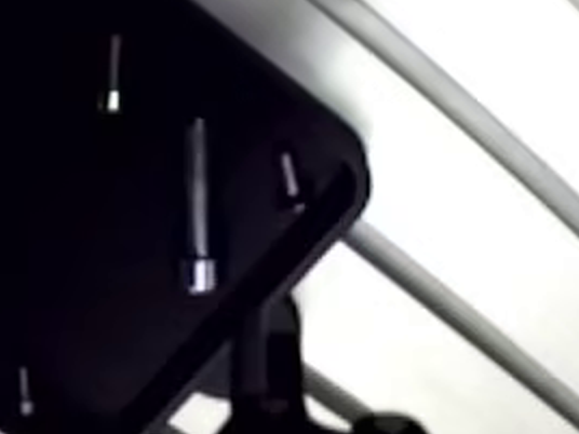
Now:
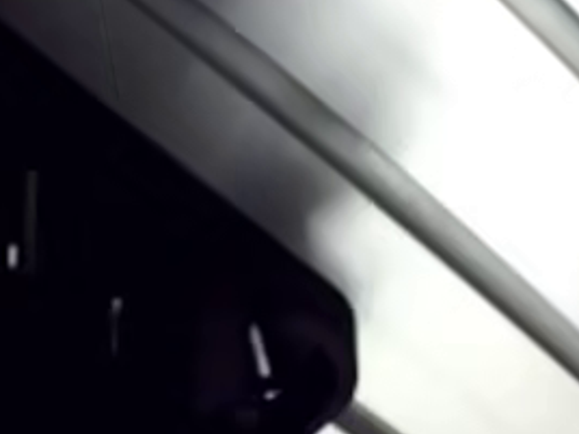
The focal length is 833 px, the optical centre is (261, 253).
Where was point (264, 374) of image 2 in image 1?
[292, 193]
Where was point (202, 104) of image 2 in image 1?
out of view
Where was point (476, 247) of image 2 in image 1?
[459, 94]
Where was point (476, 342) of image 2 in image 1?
[464, 171]
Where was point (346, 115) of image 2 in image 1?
out of view
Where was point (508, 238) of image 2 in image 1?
[484, 83]
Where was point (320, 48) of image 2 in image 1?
out of view
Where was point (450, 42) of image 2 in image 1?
out of view
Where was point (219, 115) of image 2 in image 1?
out of view
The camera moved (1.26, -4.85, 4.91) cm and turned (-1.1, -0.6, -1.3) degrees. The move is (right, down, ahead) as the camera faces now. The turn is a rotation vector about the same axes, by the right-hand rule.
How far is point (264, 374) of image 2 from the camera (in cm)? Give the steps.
In image 1: (292, 193)
Lens distortion: small
With the camera's turn undone = (292, 193) rotated by (1.1, 0.6, 1.3) degrees = (302, 178)
Disparity in y = 178 - 374 = -196 px
Pixels from centre = 178 - 253 = -75 px
Depth = (focal length * move down - pixels from centre * move ahead) / disparity = (833 * (-4.85) - (-75) * 4.91) / (-196) = (-4040.05 - (-368.25)) / (-196) = -3671.8 / (-196) = 18.7 cm
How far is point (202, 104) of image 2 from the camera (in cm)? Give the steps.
In image 1: out of view, so can't triangulate
Estimated depth: about 17.1 cm
